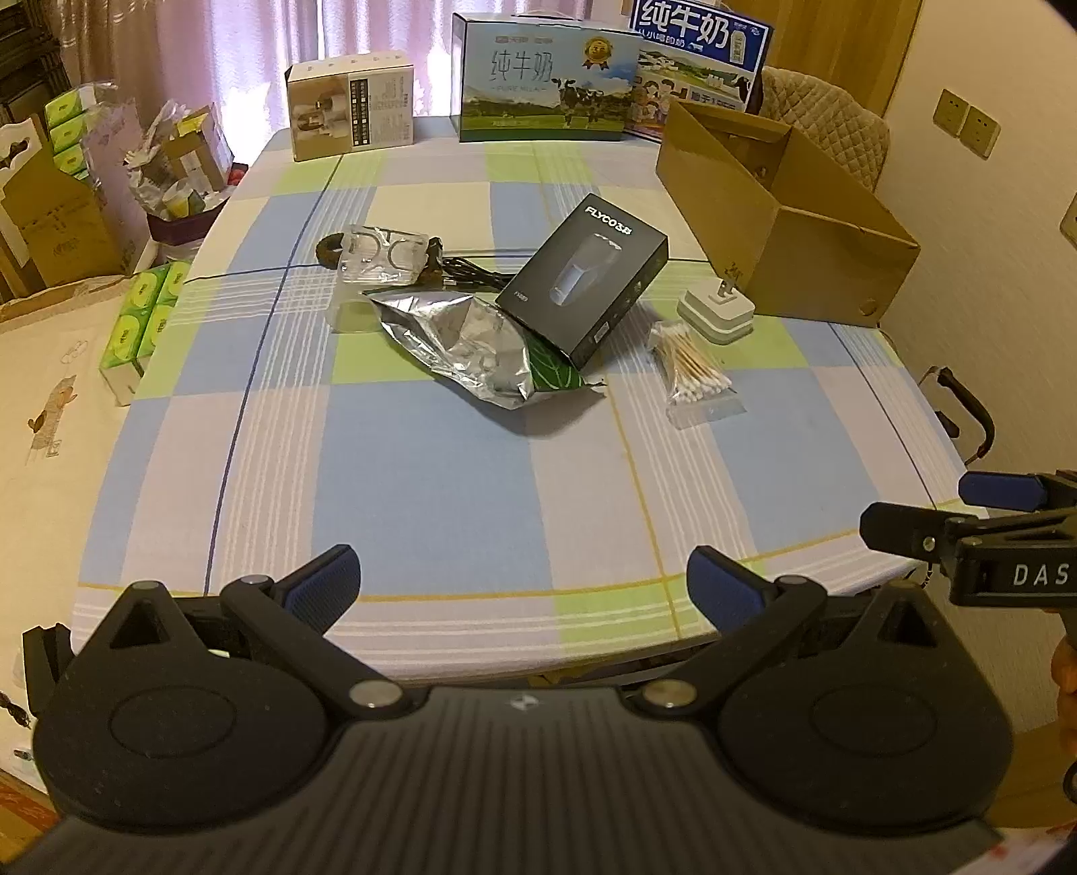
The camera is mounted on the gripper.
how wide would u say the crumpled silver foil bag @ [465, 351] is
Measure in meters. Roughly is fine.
Something like 0.06 m.

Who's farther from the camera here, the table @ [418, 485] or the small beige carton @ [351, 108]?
That would be the small beige carton.

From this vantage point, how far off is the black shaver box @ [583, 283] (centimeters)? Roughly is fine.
37 cm or so.

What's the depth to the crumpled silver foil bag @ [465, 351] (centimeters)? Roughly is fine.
Its depth is about 37 cm.

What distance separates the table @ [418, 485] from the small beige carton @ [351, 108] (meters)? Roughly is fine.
Approximately 0.59 m.

